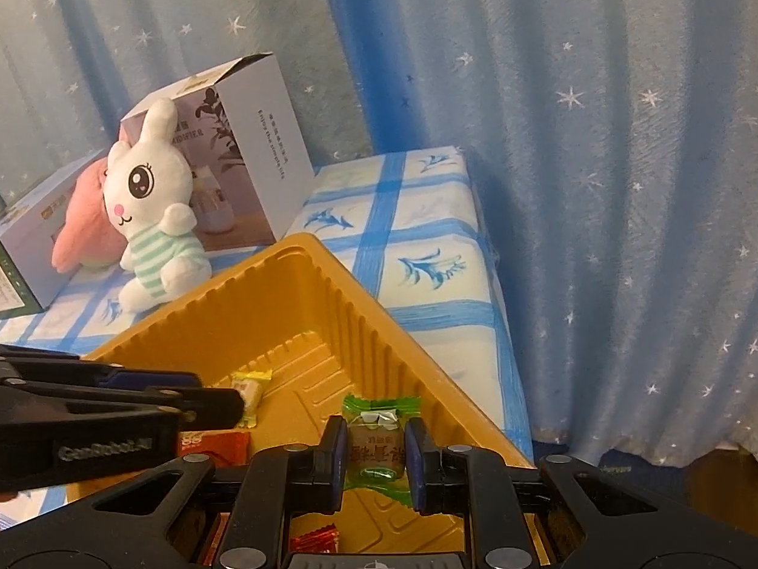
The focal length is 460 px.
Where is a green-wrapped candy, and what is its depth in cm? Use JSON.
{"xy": [377, 446], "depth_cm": 13.7}
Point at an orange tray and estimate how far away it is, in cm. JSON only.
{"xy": [377, 337], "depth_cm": 24.0}
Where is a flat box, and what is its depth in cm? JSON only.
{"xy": [13, 258], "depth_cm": 45.7}
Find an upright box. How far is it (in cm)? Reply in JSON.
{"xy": [255, 143], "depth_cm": 42.2}
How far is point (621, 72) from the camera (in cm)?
38.8
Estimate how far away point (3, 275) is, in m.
0.47
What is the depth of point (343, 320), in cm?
28.1
